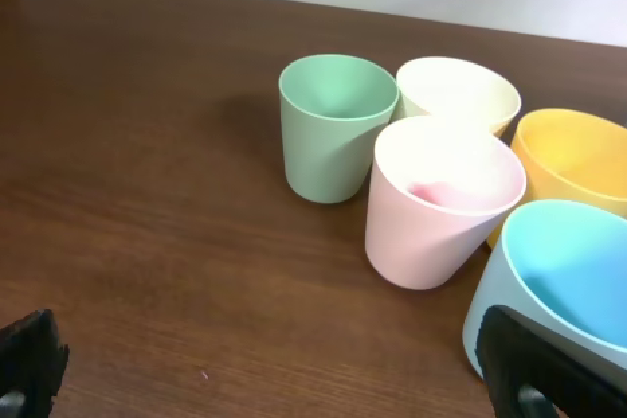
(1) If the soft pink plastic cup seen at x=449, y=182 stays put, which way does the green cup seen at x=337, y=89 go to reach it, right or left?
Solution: right
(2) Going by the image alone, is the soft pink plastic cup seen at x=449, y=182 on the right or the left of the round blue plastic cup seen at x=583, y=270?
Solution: left
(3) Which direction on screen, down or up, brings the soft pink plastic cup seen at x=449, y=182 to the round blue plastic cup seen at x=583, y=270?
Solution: down
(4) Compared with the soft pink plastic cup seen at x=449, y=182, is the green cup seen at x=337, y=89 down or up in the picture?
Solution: up
